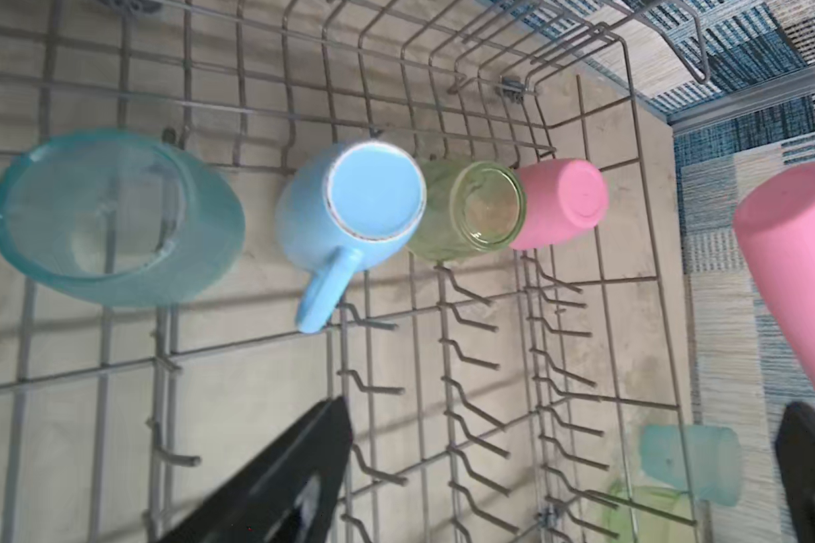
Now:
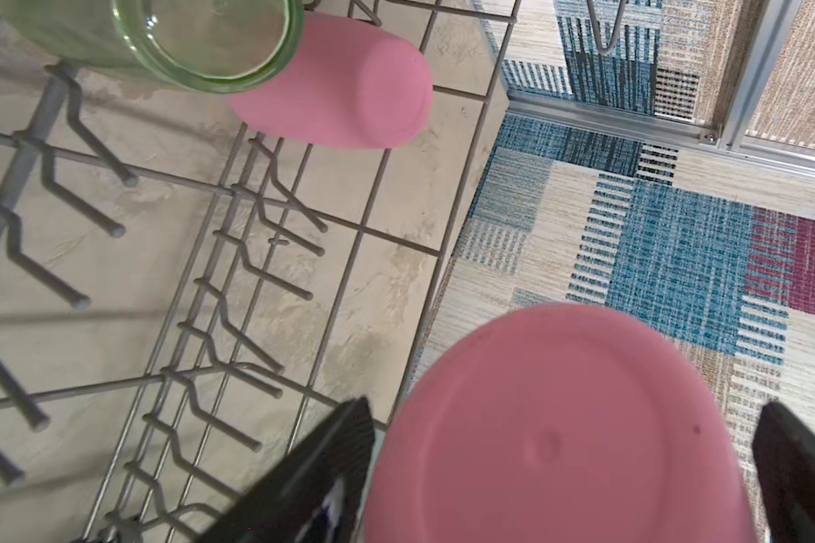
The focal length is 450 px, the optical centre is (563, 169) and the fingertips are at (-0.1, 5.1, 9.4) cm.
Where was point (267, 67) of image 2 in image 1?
[518, 220]
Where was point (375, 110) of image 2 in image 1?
[576, 208]
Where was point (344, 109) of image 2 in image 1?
[559, 216]
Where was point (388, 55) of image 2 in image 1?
[569, 173]
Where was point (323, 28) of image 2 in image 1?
[527, 175]
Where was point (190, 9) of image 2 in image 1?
[475, 210]
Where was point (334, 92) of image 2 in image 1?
[549, 209]
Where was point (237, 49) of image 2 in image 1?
[500, 216]
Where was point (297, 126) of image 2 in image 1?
[539, 237]
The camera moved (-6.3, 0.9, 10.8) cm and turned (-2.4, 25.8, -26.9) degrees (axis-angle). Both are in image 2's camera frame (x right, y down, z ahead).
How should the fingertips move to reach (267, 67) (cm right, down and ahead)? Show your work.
Match in image 1: (518, 220)
Lens distortion: small, but non-square pixels can throw off triangulation
Depth by eye ≈ 18.9 cm
Right of the camera ≈ -12.4 cm
Down from the camera ≈ -4.0 cm
From the fingertips = (right, down, depth) - fingertips = (-12.4, -4.0, 18.9) - (-0.1, 5.1, 9.4) = (-12.3, -9.1, 9.5) cm
Between the fingers? no
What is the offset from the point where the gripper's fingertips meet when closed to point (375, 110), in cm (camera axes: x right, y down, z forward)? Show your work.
Match in image 1: (576, 208)
Lens distortion: small, but non-square pixels can throw off triangulation
Depth by eye ≈ 24.6 cm
Right of the camera ≈ -10.2 cm
Down from the camera ≈ -3.0 cm
From the fingertips = (right, down, depth) - fingertips = (-10.2, -3.0, 24.6) - (-0.1, 5.1, 9.4) = (-10.1, -8.1, 15.2) cm
Between the fingers? no
